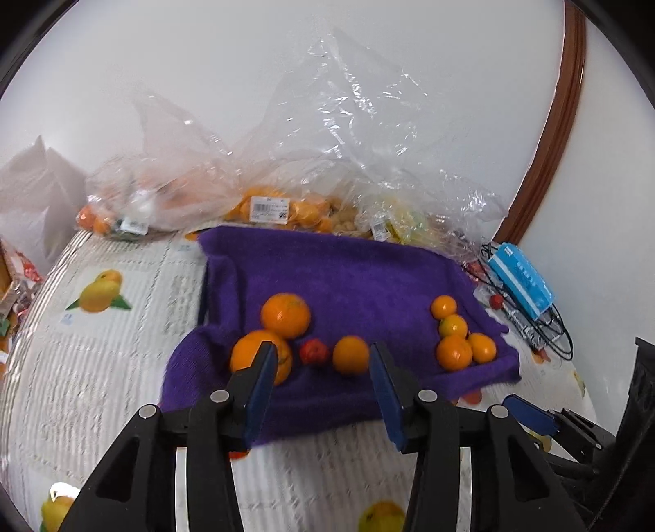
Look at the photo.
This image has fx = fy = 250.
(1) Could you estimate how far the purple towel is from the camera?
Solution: Approximately 0.31 m.
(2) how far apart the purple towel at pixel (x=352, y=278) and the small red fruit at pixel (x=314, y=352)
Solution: It comes to 0.13 m.
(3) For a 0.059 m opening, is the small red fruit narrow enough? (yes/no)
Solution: Yes
